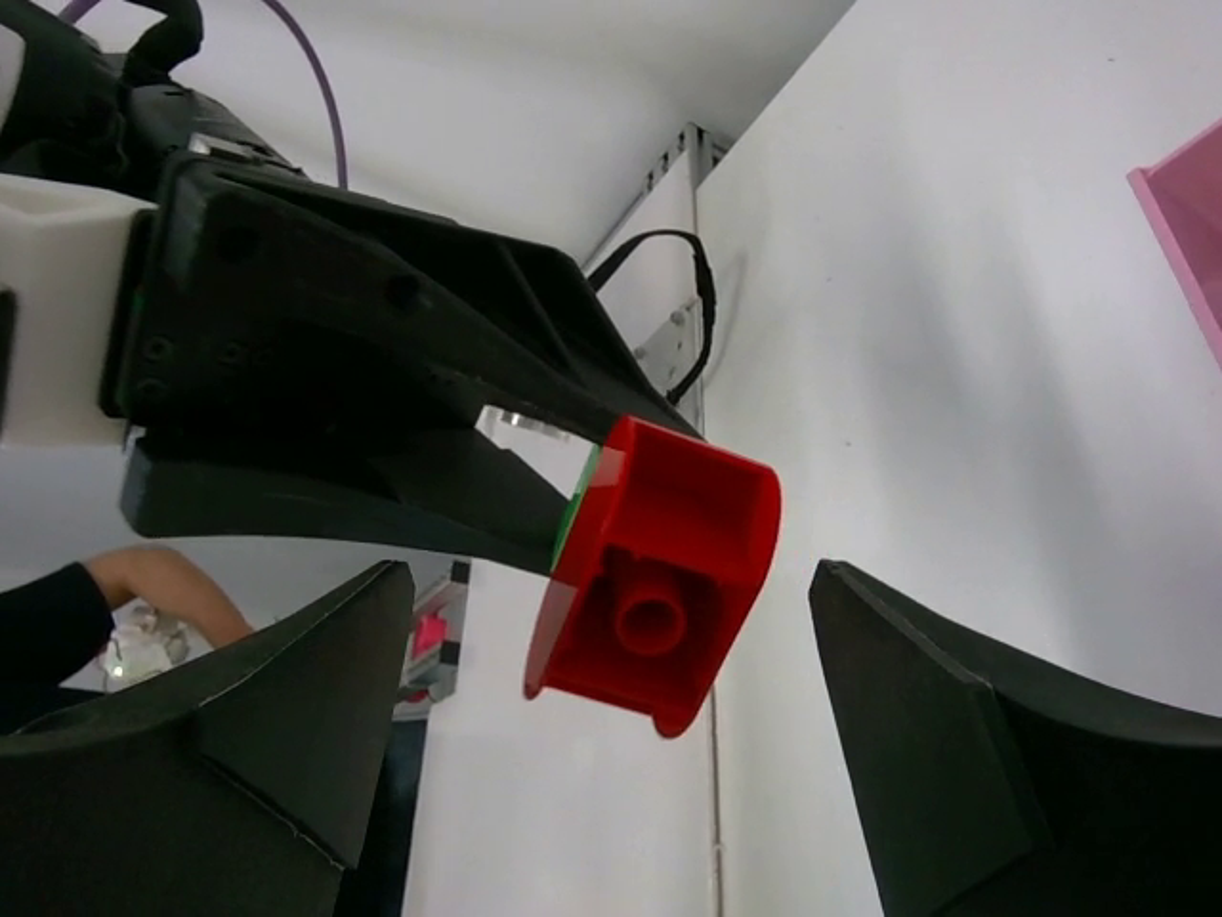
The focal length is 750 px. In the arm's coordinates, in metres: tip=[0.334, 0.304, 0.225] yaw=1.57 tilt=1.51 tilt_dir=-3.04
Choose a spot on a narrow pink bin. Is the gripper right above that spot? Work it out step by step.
Narrow pink bin: at (1177, 190)
Where the gripper would land: (621, 580)
Error right in the image ~ 0.085 m
Error up in the image ~ 0.153 m
Image right, in the arm's axes = (cos(yaw), sin(yaw)) = (cos(1.57), sin(1.57)) = (0.001, 1.000)
Image up, in the arm's axes = (-sin(yaw), cos(yaw)) = (-1.000, 0.001)
Move = error right * image right + error up * image up = 0.085 * (0.001, 1.000) + 0.153 * (-1.000, 0.001) = (-0.153, 0.085) m
New position = tip + move = (0.334, 0.304) + (-0.153, 0.085) = (0.181, 0.389) m
Distance to move = sqrt((-0.153)**2 + 0.085**2) = 0.175 m
Lined up (within 0.02 m)? 0.175 >= 0.02, so no
